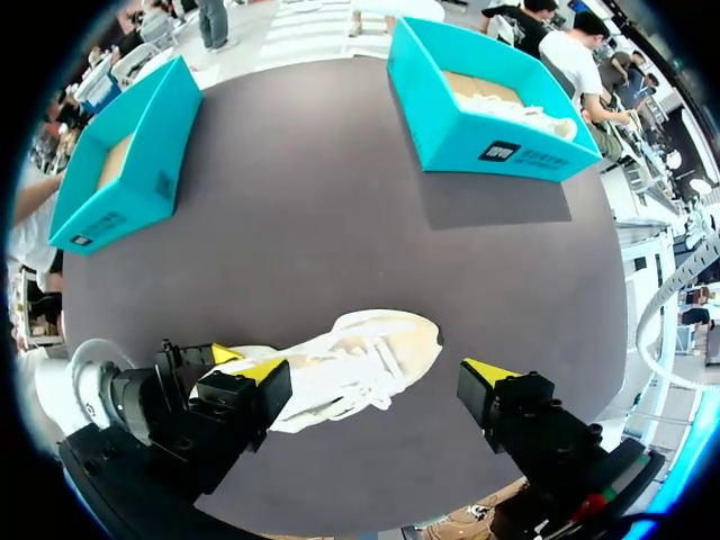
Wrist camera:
The distance between the lens and pixel (371, 129) is 0.330 m.
The camera sees pixel (422, 239) at a depth of 0.322 m.
The distance from the camera to pixel (351, 279) is 0.302 m.
Between pixel (213, 395) and pixel (572, 311), the one closer to the camera is pixel (213, 395).
The straight-line distance between pixel (422, 239) and pixel (302, 460) is 0.375 m.
Pixel (371, 129) lies at a distance from pixel (572, 311) of about 0.510 m.
From pixel (486, 284) to pixel (351, 279) it is 0.200 m.
